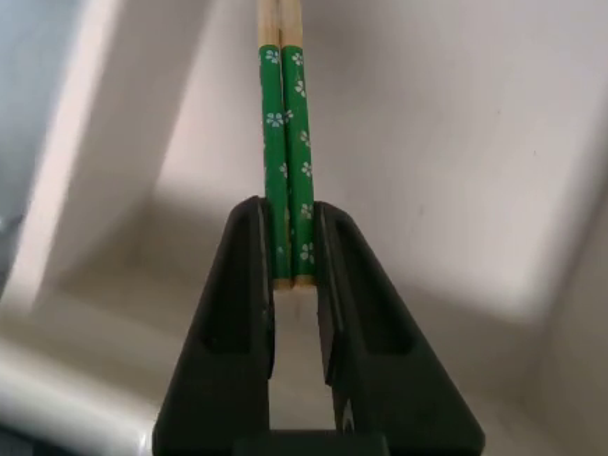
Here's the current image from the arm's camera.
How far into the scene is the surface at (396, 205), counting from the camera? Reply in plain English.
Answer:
It's 374 millimetres away.
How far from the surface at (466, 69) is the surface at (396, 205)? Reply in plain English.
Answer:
It's about 114 millimetres.
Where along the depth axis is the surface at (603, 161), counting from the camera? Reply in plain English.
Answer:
Estimated at 354 millimetres.
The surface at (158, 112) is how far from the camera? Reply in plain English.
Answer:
About 339 millimetres.
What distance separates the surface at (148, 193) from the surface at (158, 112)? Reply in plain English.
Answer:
Approximately 70 millimetres.
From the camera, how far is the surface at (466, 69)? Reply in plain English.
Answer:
About 356 millimetres.
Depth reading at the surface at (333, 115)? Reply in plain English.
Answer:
The depth is 349 millimetres.
